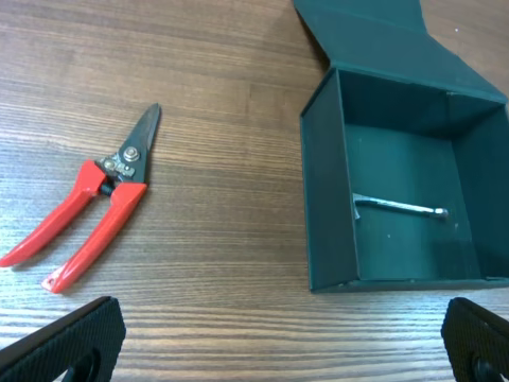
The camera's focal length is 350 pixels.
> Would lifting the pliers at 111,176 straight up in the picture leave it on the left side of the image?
yes
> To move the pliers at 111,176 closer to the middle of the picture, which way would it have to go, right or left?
right
